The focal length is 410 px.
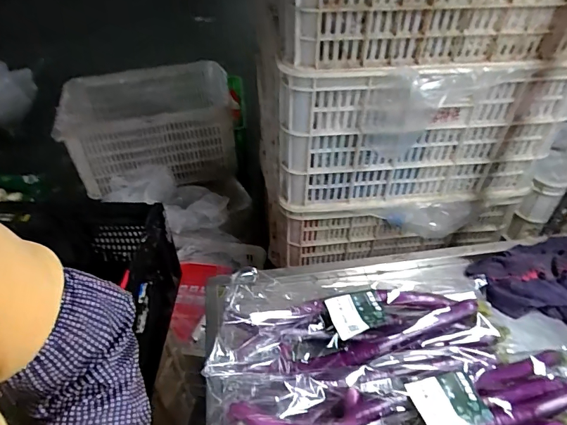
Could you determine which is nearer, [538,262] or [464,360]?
[464,360]

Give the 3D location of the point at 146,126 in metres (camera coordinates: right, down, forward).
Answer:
(-0.495, -0.312, 1.501)

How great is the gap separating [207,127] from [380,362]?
117.8 centimetres

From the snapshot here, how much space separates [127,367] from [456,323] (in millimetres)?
434

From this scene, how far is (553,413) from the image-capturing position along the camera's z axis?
0.484 metres

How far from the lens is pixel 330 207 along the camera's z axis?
952mm

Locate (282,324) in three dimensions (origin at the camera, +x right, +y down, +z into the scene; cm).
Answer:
(-0.1, 14.9, 55.0)

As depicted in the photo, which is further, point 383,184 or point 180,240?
point 180,240

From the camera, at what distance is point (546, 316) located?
0.640m

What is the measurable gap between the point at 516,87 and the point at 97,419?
864 millimetres

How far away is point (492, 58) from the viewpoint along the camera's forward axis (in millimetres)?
780

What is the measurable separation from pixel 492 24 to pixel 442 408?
636 mm

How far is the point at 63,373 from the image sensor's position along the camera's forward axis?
1.018 feet

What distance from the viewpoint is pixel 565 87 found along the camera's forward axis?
2.700ft

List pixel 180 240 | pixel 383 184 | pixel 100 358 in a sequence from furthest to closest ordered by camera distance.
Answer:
1. pixel 180 240
2. pixel 383 184
3. pixel 100 358

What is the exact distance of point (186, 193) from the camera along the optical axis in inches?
60.79

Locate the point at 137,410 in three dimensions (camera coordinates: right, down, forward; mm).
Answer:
(-120, 163, 341)

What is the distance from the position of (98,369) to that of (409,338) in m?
0.397

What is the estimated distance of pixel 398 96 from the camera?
0.760 meters

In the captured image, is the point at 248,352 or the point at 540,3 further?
the point at 540,3

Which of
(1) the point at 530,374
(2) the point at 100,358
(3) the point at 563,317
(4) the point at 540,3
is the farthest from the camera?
(4) the point at 540,3

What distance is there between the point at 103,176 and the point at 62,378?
1397 mm

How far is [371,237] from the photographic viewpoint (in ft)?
3.465
